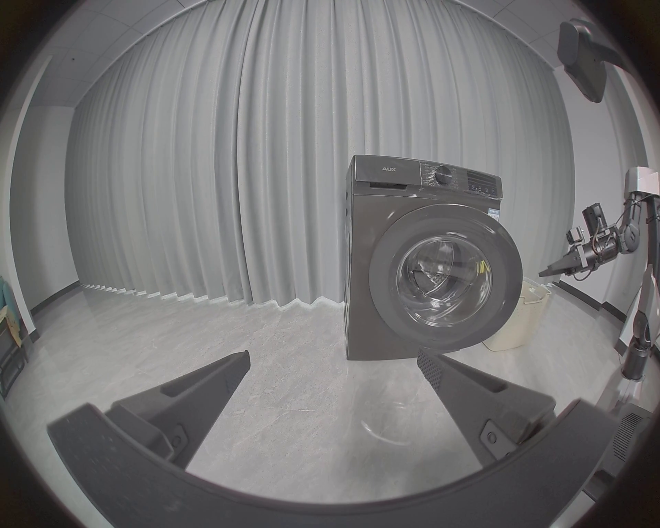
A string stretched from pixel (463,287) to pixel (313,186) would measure 945 mm.
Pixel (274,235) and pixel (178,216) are 748 mm apart.
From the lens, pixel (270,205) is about 1015 mm away.
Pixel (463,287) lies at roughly 624 mm from the camera.
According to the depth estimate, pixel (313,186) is 1027 mm from the camera.
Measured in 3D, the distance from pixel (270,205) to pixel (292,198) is 141 mm.
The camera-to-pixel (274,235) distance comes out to 1080 mm.
